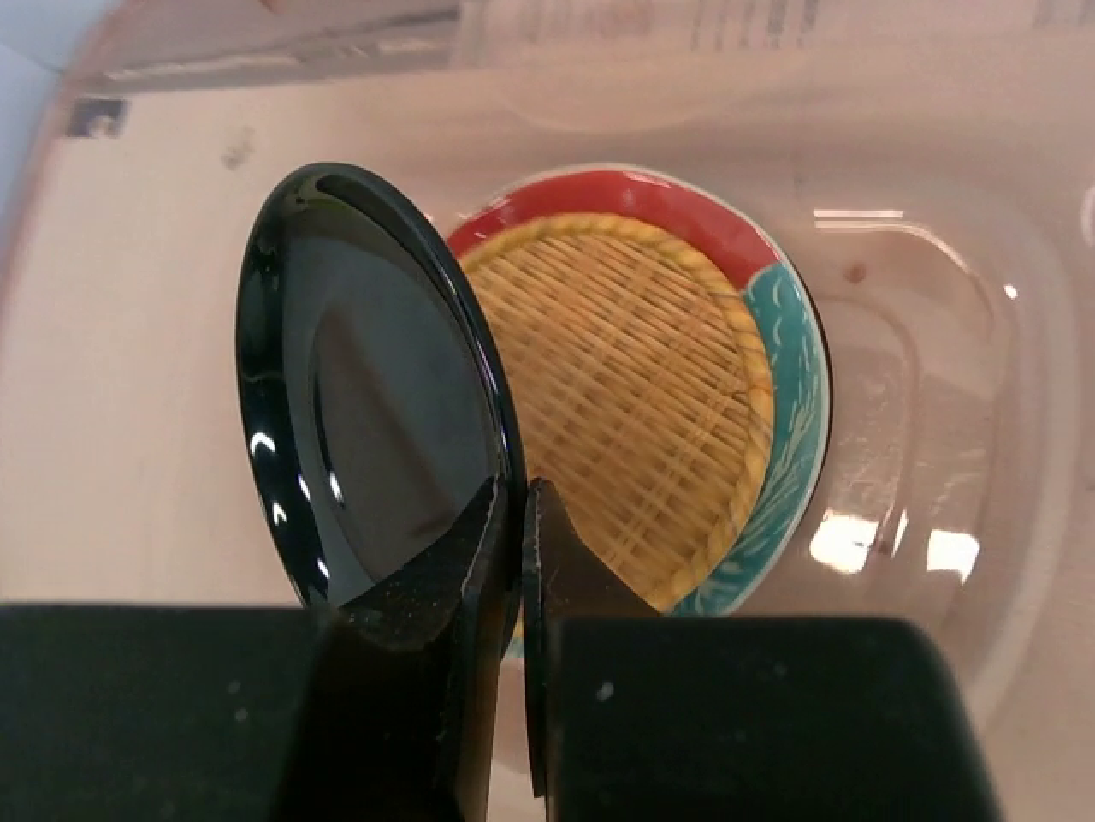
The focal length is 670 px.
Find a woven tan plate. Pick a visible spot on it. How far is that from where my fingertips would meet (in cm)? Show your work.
Where the fingertips would meet: pixel (519, 496), depth ≈ 14.9 cm
Woven tan plate: pixel (633, 350), depth ≈ 26.5 cm
Forward = object depth - fingertip depth = 26.5 - 14.9 = 11.6 cm
Right of the fingertips ≈ 4.0 cm
Down from the fingertips ≈ -4.5 cm
Distance = √(forward² + right² + down²) = √(11.6² + 4.0² + (-4.5)²) = 13.1 cm
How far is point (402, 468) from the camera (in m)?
0.199
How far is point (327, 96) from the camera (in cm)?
43.7
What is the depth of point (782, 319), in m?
0.252
